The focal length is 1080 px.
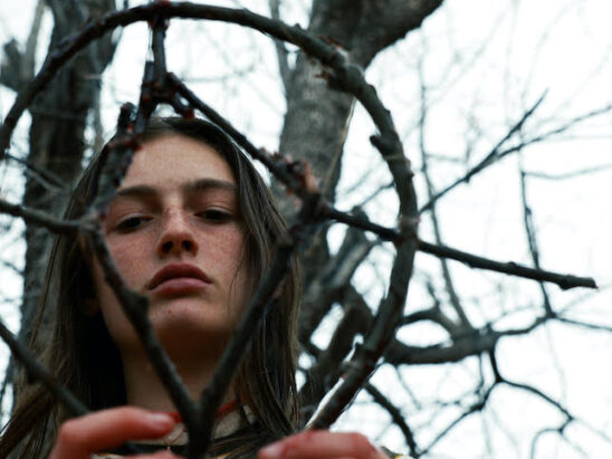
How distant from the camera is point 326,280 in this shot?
3.04 metres

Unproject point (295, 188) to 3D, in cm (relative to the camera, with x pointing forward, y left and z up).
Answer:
(84, 1, 3)

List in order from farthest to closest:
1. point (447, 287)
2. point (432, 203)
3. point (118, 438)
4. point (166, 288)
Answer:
point (447, 287) → point (432, 203) → point (166, 288) → point (118, 438)

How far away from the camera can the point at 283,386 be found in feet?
5.63

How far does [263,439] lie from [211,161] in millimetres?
466

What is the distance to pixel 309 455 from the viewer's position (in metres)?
0.83

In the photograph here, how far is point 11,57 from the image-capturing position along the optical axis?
419 centimetres

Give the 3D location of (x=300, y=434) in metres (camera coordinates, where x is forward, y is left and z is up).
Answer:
(0.84, 0.00, -0.16)

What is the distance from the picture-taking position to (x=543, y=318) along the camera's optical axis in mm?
3241

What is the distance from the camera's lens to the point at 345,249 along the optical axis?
313cm

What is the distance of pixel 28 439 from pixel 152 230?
1.85 ft

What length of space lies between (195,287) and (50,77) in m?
0.46

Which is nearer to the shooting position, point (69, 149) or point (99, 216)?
point (99, 216)

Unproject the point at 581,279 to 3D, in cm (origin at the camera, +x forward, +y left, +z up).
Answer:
(104, -26, -5)

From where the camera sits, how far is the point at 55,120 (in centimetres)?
359

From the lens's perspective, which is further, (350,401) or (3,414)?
(3,414)

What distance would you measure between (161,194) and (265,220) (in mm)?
233

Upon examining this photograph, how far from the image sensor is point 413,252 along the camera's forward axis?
34.6 inches

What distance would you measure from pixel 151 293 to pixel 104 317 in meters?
0.29

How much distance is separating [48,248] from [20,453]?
57.0 inches

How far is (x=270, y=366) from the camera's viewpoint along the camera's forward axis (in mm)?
1728

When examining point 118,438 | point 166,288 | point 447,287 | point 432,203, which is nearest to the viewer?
point 118,438

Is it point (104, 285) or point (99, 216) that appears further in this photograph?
point (104, 285)
